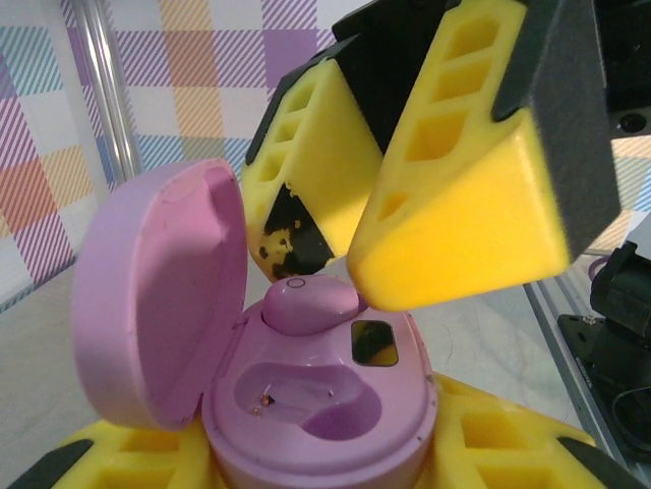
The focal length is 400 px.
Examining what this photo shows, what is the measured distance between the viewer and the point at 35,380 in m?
0.43

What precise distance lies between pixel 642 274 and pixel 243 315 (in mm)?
402

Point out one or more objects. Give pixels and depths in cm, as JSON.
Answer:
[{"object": "open pink case", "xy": [326, 448], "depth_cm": 5.4}]

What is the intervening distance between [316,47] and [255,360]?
654 mm

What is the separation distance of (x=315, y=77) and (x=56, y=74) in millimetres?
702

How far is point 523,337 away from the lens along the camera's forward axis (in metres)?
0.49

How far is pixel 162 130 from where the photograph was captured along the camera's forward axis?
2.464 feet

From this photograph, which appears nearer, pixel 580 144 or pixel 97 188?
pixel 580 144

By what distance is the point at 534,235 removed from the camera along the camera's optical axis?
0.06 m

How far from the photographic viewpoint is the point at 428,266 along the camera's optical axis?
6.8cm

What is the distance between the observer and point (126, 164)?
2.522 feet

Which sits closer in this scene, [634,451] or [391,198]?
[391,198]

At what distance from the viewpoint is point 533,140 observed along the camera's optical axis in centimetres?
5.8

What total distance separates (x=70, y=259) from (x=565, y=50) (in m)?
0.78

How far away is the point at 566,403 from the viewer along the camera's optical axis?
1.315 feet

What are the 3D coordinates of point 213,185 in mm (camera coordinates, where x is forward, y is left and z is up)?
(76, 20, 11)

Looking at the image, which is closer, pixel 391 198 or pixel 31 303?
pixel 391 198

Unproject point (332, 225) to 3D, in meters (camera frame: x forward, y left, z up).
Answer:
(0.109, -0.003, 0.005)
